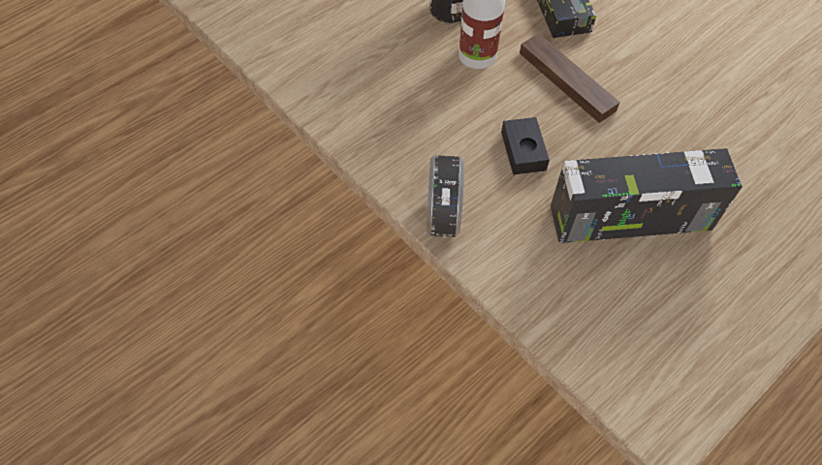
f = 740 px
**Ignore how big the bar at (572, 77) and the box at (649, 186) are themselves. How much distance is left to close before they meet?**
Roughly 4.4 inches

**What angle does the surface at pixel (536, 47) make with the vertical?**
Roughly 89°

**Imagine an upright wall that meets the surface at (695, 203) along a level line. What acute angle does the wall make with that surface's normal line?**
Roughly 90°

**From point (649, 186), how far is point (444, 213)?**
Roughly 8.1 inches

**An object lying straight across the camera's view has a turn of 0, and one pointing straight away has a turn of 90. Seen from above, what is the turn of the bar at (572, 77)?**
Roughly 52°

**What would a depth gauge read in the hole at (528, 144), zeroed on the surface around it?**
Roughly 0.2 inches

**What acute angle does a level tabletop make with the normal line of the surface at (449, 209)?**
Roughly 38°

